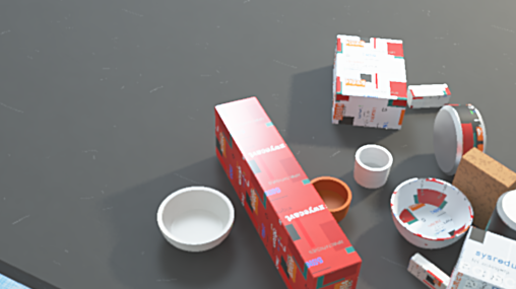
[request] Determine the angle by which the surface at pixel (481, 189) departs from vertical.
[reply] ~0°.
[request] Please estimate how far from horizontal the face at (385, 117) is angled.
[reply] ~90°.
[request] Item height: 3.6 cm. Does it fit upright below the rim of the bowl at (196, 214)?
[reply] No.
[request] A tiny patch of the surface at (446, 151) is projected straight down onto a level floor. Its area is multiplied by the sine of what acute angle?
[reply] ~0°.
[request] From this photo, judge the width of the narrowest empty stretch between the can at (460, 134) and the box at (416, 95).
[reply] ~7.0 cm.
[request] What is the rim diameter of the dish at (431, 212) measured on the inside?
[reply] ~8.6 cm.
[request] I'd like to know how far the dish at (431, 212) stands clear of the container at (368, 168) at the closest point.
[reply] ~3.3 cm.
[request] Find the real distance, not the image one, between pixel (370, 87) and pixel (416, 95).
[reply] ~7.9 cm.
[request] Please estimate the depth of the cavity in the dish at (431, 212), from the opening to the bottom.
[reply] ~3.0 cm.
